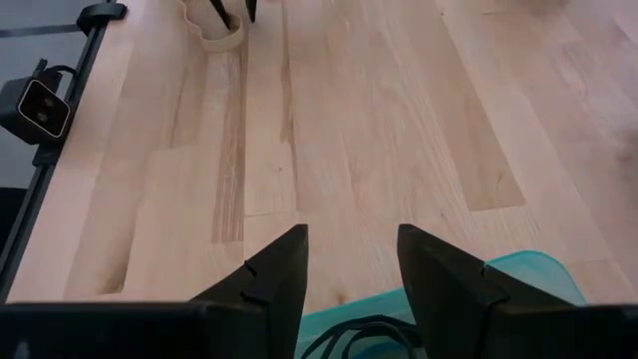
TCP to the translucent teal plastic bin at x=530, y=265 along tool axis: 0.063 metres.
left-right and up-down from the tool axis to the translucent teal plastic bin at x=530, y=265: Right 0.110 metres, down 0.055 metres.
